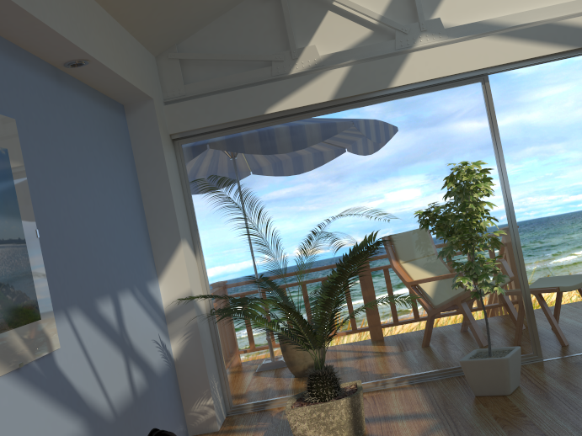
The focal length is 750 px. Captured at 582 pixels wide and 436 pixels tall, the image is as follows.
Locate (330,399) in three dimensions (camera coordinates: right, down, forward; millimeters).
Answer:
(220, 1010, 4139)

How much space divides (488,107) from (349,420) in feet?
7.78

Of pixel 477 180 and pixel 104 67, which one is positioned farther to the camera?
pixel 477 180

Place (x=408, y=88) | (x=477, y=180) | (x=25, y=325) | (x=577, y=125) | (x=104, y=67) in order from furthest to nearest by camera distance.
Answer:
(x=577, y=125)
(x=408, y=88)
(x=477, y=180)
(x=104, y=67)
(x=25, y=325)

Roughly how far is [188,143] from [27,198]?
238 centimetres

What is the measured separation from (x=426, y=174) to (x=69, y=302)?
281cm

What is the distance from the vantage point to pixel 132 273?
4255mm

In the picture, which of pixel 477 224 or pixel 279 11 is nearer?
pixel 477 224

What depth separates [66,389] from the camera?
9.68 feet

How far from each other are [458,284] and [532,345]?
998 mm

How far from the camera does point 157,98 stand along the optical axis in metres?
4.96

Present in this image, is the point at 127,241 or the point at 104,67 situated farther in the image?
the point at 127,241

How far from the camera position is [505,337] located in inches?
202

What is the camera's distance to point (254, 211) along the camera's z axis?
5.22 meters

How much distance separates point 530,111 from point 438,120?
22.8 feet

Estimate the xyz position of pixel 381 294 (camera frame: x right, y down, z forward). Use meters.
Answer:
(0.62, 0.53, 5.18)

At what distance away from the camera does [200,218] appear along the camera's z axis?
17.2ft

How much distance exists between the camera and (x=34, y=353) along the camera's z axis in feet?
8.87

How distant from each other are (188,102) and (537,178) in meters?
7.81

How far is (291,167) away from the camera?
521cm

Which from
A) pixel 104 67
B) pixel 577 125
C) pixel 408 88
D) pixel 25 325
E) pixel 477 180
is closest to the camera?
pixel 25 325

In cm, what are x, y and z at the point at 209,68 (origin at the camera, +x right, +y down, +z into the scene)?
(-57, -104, 522)

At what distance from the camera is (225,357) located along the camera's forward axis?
5.23 metres
